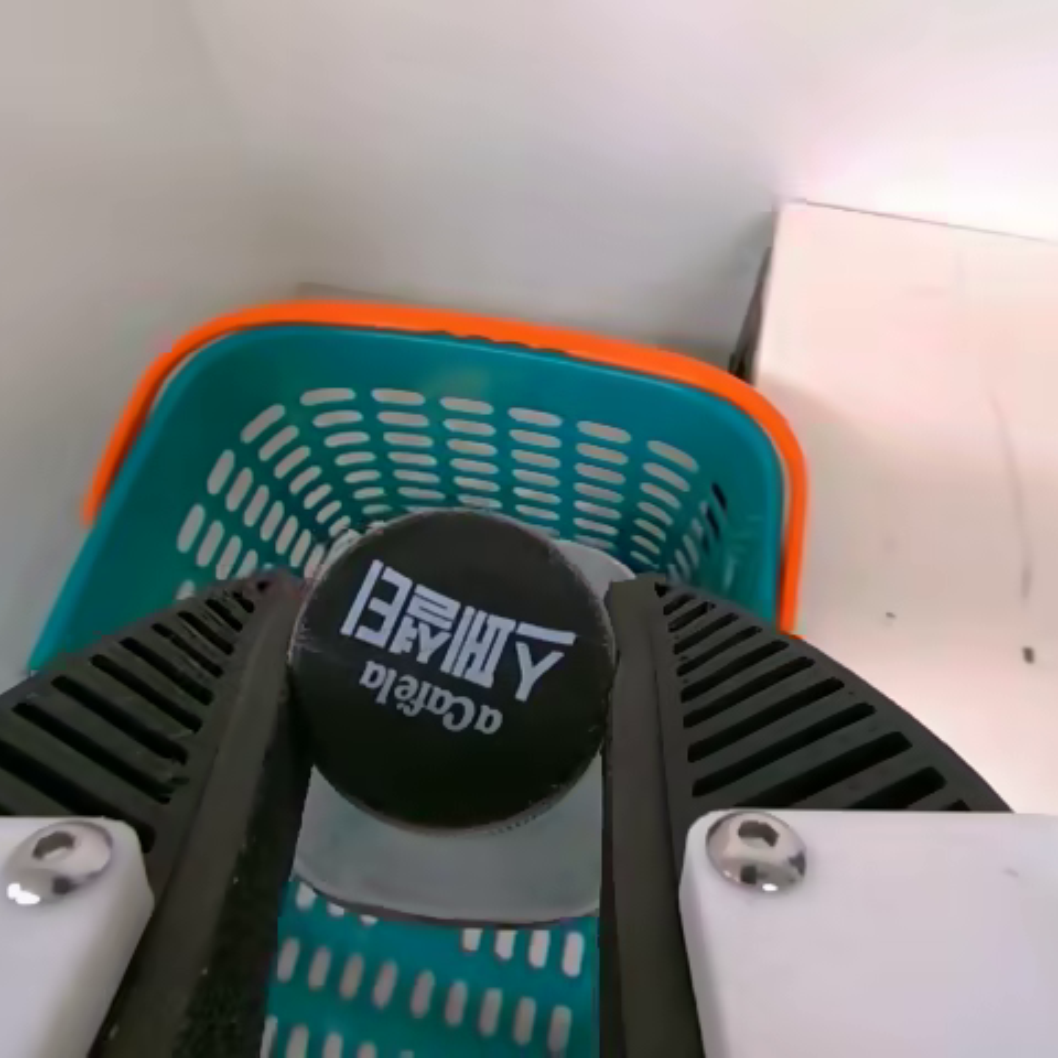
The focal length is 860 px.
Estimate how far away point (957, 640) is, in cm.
36.1
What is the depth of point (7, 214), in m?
0.373
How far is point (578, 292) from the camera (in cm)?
54.7
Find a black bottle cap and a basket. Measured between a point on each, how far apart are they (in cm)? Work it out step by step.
Black bottle cap: pixel (452, 644), depth ≈ 10.2 cm
Basket: pixel (316, 419), depth ≈ 43.4 cm
Gap in the image plane ≈ 11.5 cm
Depth gap = 43.4 − 10.2 = 33.2 cm
Straight-line distance = √(gap in the image plane² + depth gap²) = √(11.5² + 33.2²) = 35.1 cm
